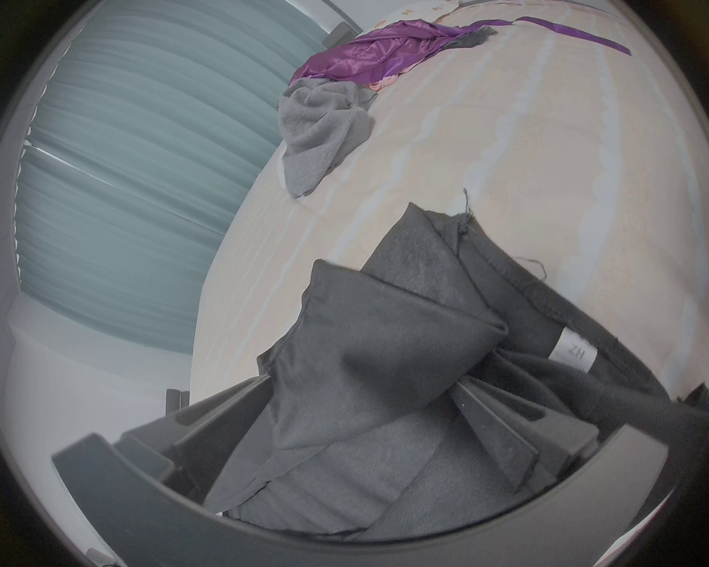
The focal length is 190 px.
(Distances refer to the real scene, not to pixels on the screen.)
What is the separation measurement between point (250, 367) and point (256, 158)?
1445 mm

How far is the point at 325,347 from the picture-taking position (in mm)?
133

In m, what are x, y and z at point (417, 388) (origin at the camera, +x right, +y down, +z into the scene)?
(0.030, 0.050, 0.081)

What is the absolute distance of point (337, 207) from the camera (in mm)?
197

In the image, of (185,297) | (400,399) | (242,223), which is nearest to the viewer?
(400,399)

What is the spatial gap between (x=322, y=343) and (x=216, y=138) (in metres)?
1.541

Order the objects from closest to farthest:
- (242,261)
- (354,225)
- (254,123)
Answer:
(354,225)
(242,261)
(254,123)

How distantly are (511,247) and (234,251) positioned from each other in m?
0.675

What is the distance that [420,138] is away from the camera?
146mm

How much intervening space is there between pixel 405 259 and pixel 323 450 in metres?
0.137

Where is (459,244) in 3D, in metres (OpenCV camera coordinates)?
(0.054, -0.020, 0.089)

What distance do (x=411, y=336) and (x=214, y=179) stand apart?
1.588 m

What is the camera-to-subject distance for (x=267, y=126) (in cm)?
100.9

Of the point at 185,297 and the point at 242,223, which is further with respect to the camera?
the point at 185,297

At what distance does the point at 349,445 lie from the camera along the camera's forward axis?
95 millimetres

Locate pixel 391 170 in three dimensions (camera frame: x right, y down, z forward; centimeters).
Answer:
(3.4, -10.3, 15.7)

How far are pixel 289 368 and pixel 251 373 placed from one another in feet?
0.382

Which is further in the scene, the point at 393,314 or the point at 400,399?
the point at 393,314

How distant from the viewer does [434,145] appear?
0.435ft

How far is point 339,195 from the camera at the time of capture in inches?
7.95

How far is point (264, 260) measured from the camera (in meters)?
0.304

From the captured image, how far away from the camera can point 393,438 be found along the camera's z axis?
0.079 meters
